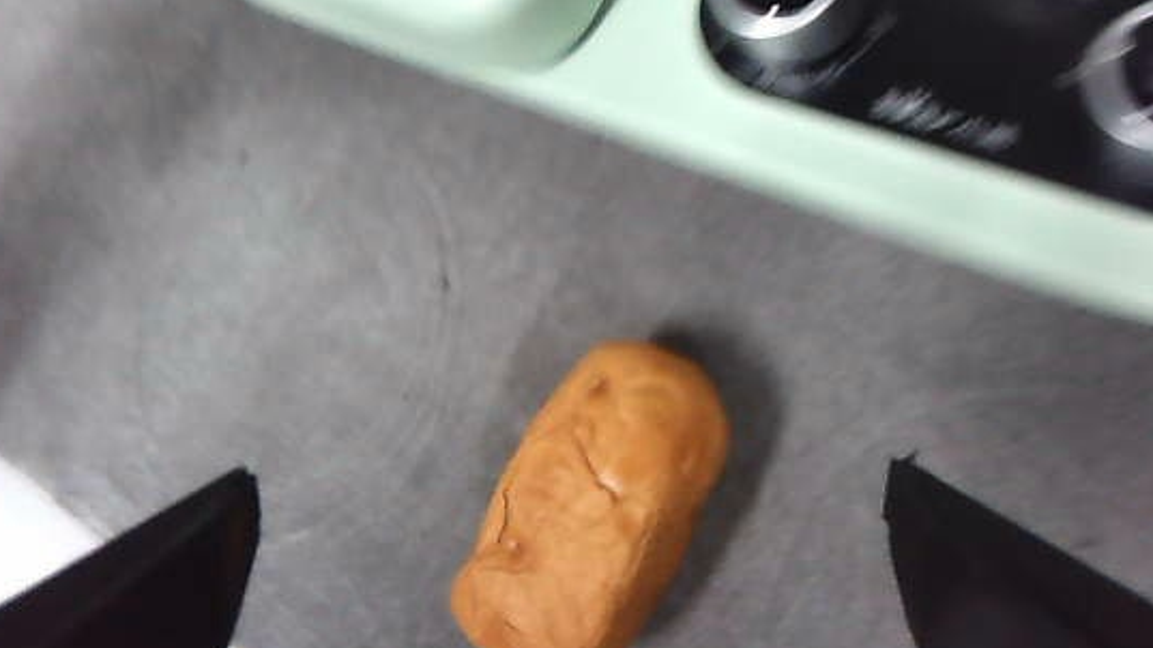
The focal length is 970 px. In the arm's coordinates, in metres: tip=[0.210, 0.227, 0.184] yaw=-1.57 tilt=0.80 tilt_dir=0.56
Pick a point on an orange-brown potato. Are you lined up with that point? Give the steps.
Orange-brown potato: at (613, 470)
Going straight down, the gripper lands at: (857, 529)
Error right in the image ~ -0.049 m
Error up in the image ~ 0.012 m
Image right, in the arm's axes = (cos(yaw), sin(yaw)) = (cos(-1.57), sin(-1.57)) = (0.001, -1.000)
Image up, in the arm's axes = (-sin(yaw), cos(yaw)) = (1.000, 0.001)
Move = error right * image right + error up * image up = -0.049 * (0.001, -1.000) + 0.012 * (1.000, 0.001) = (0.012, 0.049) m
New position = tip + move = (0.210, 0.227) + (0.012, 0.049) = (0.222, 0.276) m
Length of the move = sqrt(0.012**2 + 0.049**2) = 0.050 m
Lined up (within 0.02 m)? 0.050 >= 0.02, so no
